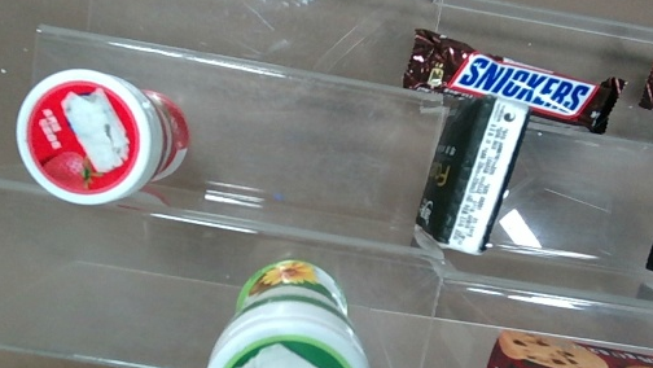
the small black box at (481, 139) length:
75 millimeters
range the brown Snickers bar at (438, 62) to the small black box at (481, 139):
117 millimeters
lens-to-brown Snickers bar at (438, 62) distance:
332 millimeters
